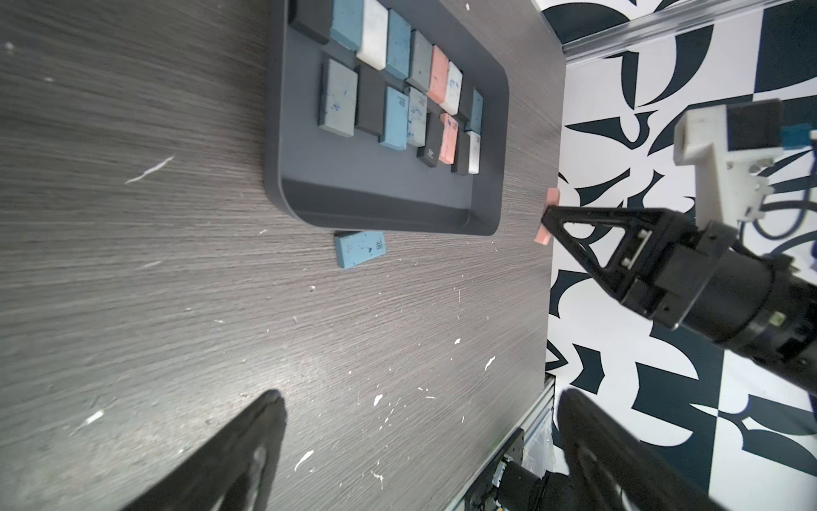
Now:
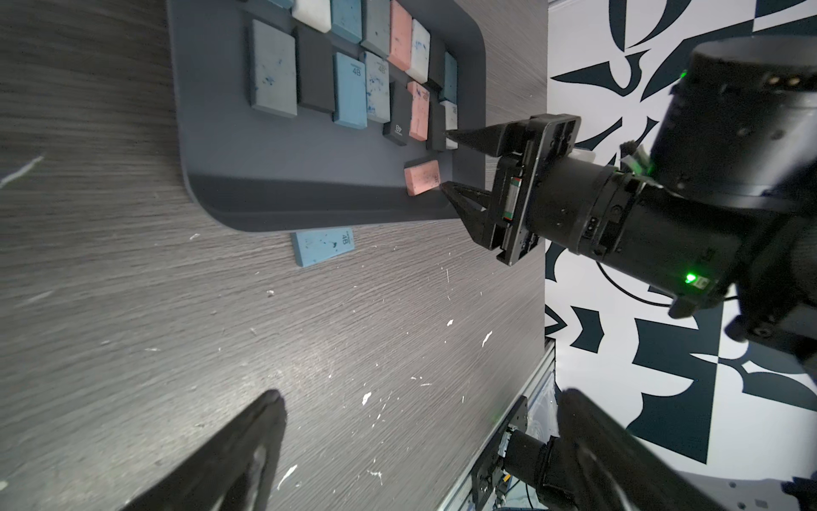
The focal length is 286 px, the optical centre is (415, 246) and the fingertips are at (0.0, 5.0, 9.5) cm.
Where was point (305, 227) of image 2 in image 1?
[352, 228]
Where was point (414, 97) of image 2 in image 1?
[445, 126]
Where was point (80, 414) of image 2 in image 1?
[161, 366]
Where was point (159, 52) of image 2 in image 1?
[261, 85]
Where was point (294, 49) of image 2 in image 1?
[356, 82]
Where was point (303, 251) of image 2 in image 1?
[344, 254]
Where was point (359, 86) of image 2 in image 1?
[403, 114]
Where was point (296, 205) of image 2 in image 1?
[347, 210]
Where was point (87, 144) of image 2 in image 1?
[203, 150]
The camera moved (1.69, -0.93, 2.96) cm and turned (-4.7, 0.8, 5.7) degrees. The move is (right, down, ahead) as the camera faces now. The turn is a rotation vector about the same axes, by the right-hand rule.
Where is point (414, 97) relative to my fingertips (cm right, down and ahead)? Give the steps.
In image 1: (445, 126)
Lens distortion: small, but non-square pixels can throw off triangulation
Depth by eye ≈ 26.7 cm
Right of the camera ≈ -0.1 cm
Down from the camera ≈ -13.0 cm
Offset = (right, down, depth) - fingertips = (-0.1, -13.0, 26.7) - (0.0, 5.0, 9.5) = (-0.1, -18.0, 17.2) cm
Between the fingers? no
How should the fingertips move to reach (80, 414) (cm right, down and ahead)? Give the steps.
In image 1: (161, 366)
Lens distortion: small
Without the rotation = (161, 366) rotated by (4.7, -0.8, -5.7) degrees = (174, 364)
Disparity in x = 174 - 80 = 94 px
Pixels from centre = 174 - 415 = -241 px
Depth = (focal length * move right - pixels from centre * move ahead) / disparity = (286 * 1.69 - (-241) * 2.96) / 94 = (483.34 - (-713.36)) / 94 = 1196.7 / 94 = 12.7 cm
Right of the camera ≈ -15.0 cm
Down from the camera ≈ 7.0 cm
Offset = (right, down, depth) - fingertips = (-15.0, 7.0, 12.7) - (0.0, 5.0, 9.5) = (-15.0, 2.0, 3.2) cm
Between the fingers? no
